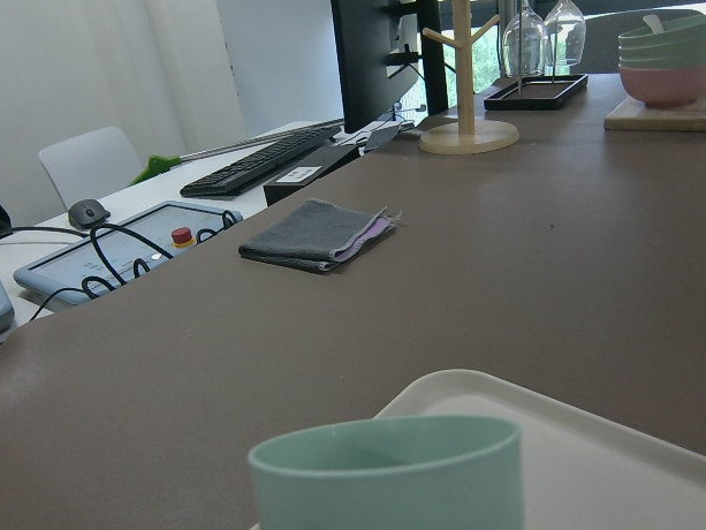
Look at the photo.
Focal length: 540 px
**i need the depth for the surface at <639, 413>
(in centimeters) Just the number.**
28.7

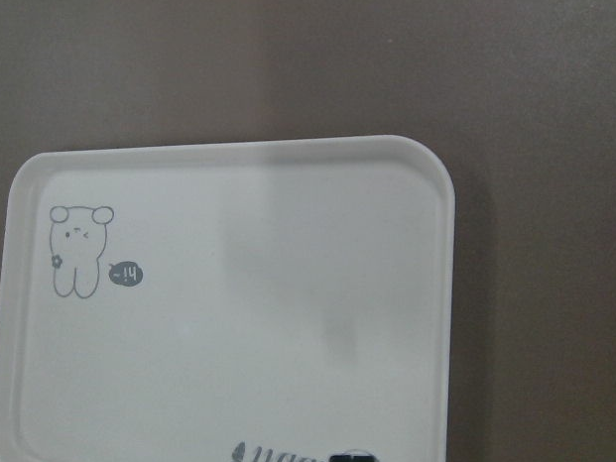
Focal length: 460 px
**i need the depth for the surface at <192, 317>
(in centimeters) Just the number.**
27.8

